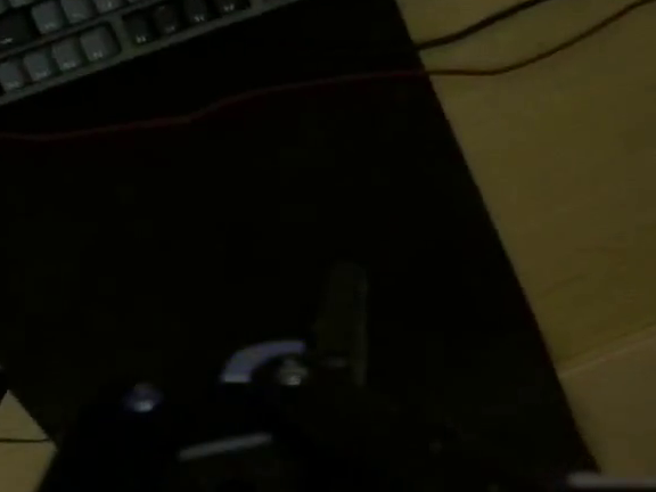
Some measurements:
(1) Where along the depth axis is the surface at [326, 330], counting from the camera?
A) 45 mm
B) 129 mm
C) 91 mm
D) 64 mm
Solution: B
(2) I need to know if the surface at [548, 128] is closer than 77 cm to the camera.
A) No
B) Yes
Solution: B
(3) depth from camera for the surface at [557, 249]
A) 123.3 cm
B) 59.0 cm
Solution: B
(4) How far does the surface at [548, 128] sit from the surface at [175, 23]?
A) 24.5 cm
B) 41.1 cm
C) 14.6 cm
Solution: A
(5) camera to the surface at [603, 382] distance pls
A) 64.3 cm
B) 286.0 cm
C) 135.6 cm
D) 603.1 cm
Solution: A
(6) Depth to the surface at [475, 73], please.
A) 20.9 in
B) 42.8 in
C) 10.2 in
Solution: A
